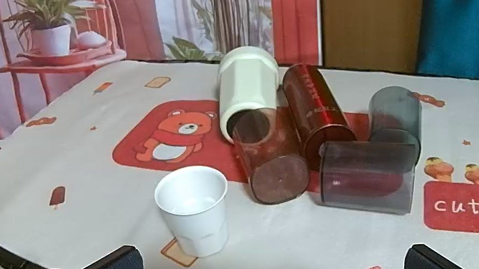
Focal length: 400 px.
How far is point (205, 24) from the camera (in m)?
0.881
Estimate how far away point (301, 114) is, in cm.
46.3
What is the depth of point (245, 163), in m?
0.406
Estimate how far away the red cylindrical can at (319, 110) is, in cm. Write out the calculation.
Actual size: about 5.5 cm
Edges: (295, 124), (336, 101)
Size in pixels = sqrt((336 - 295)^2 + (124 - 101)^2) = 47 px
Depth = focal length * actual size / size in pixels = 400 * 5.5 / 47 = 46.8 cm
